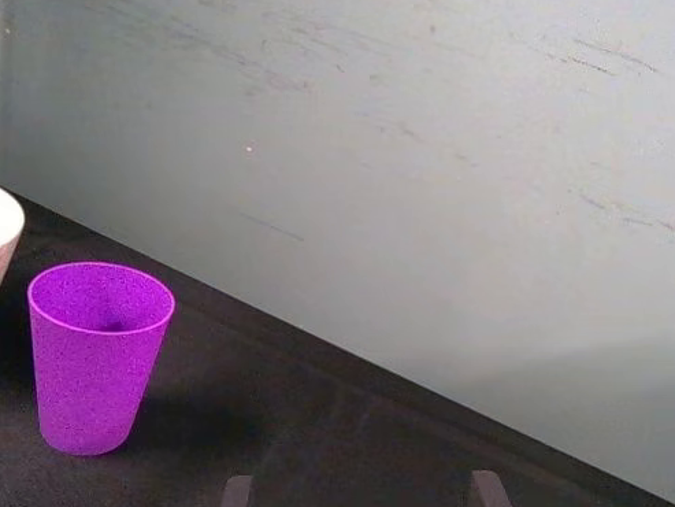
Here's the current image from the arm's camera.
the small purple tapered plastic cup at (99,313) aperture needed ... 5 centimetres
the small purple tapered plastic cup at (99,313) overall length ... 10 centimetres
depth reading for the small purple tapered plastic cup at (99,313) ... 29 centimetres
